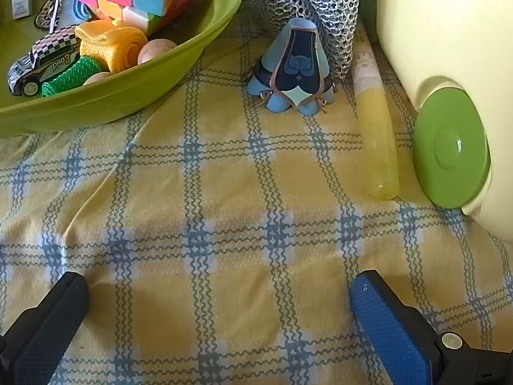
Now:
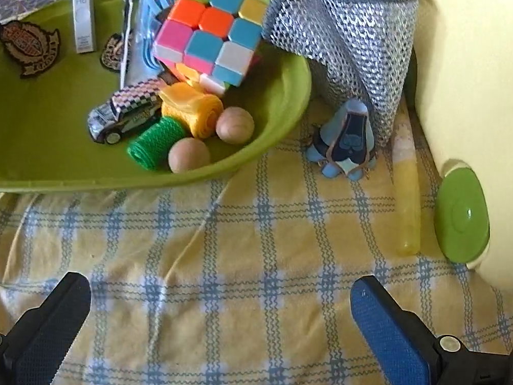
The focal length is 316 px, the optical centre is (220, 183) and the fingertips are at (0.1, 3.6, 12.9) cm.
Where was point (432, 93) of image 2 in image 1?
[395, 13]
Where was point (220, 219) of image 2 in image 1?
[135, 162]
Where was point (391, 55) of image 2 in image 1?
out of view
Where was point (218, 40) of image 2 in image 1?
out of view
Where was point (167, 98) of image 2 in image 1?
[83, 34]
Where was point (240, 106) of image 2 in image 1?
[166, 38]
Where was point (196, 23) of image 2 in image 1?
out of view
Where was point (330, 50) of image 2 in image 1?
out of view
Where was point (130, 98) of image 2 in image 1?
[49, 43]
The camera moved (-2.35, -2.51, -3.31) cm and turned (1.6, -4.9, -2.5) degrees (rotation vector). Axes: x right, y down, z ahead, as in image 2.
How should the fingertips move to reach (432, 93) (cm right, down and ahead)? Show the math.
Same point in image 1: (395, 13)
Lens distortion: too large to triangulate
Depth by eye ≈ 15.1 cm
Right of the camera ≈ 12.6 cm
Down from the camera ≈ -5.4 cm
From the fingertips = (right, down, depth) − fingertips = (12.6, -5.4, 15.1) − (0.1, 3.6, 12.9) = (12.5, -9.0, 2.2) cm
Would closing now pinch that exact spot? no
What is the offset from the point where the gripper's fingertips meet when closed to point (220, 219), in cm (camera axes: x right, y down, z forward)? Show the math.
Same point in image 1: (135, 162)
Lens distortion: small
Corrected for the turn = (135, 162) rotated by (-1.6, 4.9, 2.5) degrees = (164, 168)
Parallax in x = 164 − 220 = -56 px
Pixels from centre = 164 − 220 = -56 px
Depth = (focal length × move right − pixels from centre × move ahead) / parallax = (316 × (-2.35) − (-56) × (-3.31)) / (-56) = (-742.6 − 185.36) / (-56) = -927.96 / (-56) = 16.6 cm
Right of the camera = (x − centre x) × depth / focal length = (220 − 220) × 16.6 / 316 = 0.0 cm
Down from the camera = (y − centre y) × depth / focal length = (219 − 183) × 16.6 / 316 = 1.9 cm
From the fingertips = (right, down, depth) − fingertips = (0.0, 1.9, 16.6) − (0.1, 3.6, 12.9) = (-0.1, -1.7, 3.7) cm
Would closing now pinch that exact spot? no
